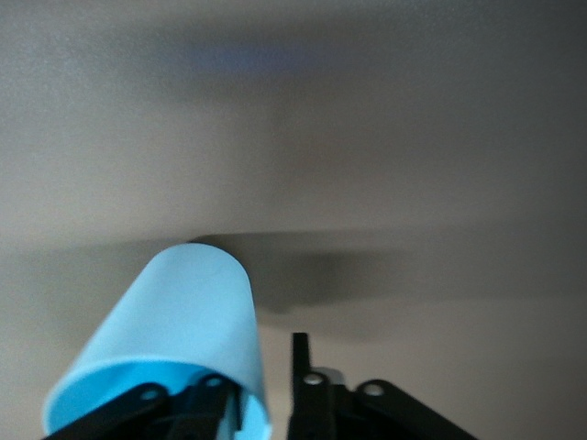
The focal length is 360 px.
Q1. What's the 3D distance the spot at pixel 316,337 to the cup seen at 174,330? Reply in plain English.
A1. Best guess: 0.108 m.

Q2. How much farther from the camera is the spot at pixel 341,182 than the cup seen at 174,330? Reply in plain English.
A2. About 0.038 m.

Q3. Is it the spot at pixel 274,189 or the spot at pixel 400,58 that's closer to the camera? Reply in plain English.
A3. It looks like the spot at pixel 400,58 is nearer.

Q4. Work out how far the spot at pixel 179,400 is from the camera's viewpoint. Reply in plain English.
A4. The depth is 0.114 m.

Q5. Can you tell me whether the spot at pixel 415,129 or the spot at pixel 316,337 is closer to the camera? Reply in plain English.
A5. the spot at pixel 415,129

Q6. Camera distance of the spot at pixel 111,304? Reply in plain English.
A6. It's roughly 0.217 m from the lens.

